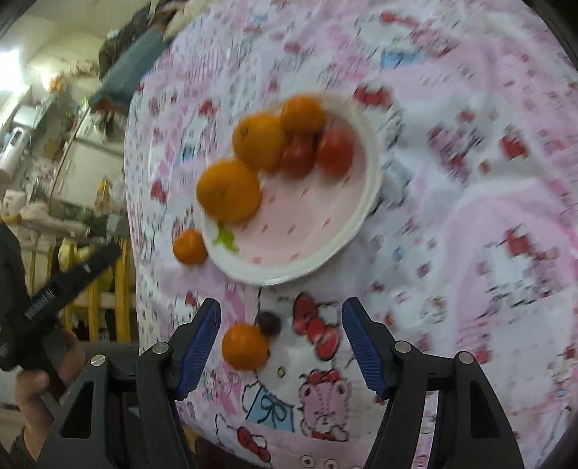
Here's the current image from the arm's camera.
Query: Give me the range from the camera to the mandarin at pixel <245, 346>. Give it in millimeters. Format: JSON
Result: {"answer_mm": 174}
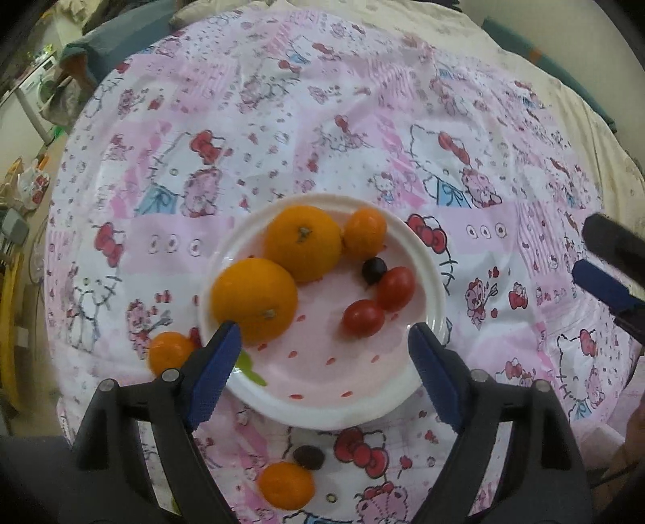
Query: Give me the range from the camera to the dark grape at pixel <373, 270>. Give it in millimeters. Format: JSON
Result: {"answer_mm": 212}
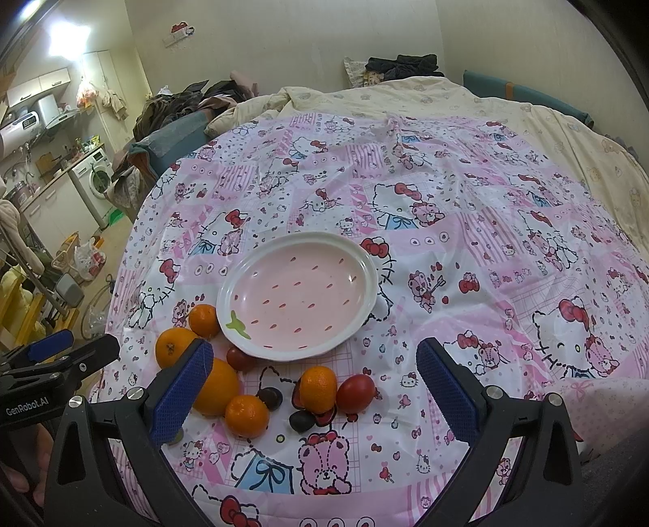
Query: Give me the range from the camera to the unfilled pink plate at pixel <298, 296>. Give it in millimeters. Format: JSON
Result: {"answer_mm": 322}
